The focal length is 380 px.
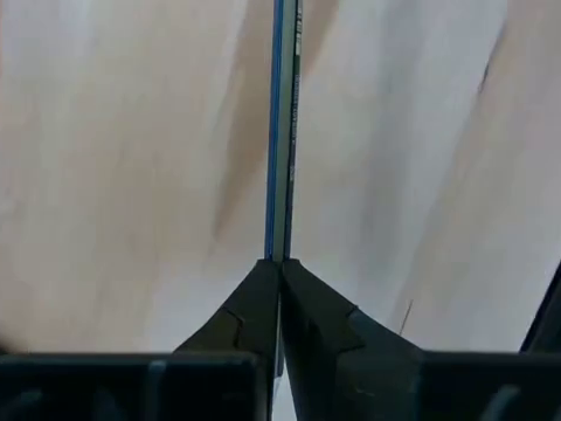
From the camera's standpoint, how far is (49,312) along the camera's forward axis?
0.468ft

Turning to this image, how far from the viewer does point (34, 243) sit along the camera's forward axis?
0.138 m

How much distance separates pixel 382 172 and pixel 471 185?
0.109ft

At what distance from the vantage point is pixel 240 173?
0.455 feet

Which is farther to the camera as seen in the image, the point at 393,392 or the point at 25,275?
the point at 25,275

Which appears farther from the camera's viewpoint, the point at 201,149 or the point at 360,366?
the point at 201,149

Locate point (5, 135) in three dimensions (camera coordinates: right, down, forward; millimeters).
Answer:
(-102, -28, 131)

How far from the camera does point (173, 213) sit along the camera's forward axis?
13.9cm

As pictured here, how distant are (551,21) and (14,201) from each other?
7.96 inches

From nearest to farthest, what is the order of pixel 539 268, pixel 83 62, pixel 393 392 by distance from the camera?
pixel 393 392, pixel 83 62, pixel 539 268

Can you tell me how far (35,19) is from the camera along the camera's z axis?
125 millimetres

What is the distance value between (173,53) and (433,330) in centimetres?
14.3

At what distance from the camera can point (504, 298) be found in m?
0.153

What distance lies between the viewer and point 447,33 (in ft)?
0.444

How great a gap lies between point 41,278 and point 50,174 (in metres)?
0.042

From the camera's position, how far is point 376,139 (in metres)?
0.140

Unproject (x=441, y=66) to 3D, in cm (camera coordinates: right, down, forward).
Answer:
(5.6, -5.0, 13.7)
